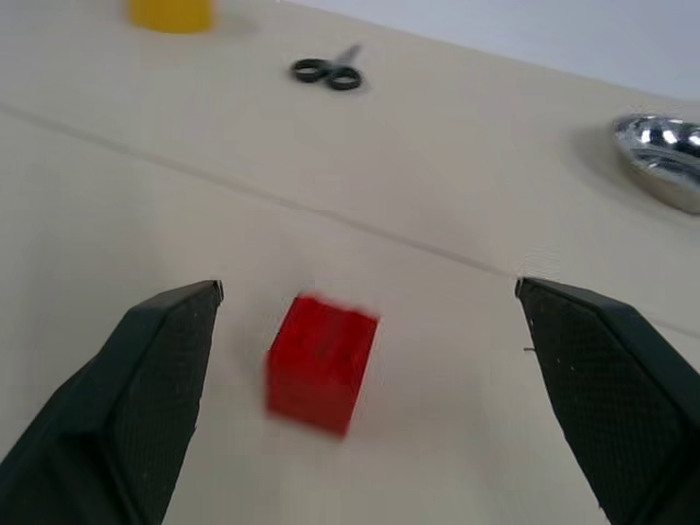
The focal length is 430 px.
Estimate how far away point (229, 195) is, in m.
0.27
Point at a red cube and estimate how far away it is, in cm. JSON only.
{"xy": [319, 362], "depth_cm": 14.1}
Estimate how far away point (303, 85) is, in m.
0.41
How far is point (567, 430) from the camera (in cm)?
8.0
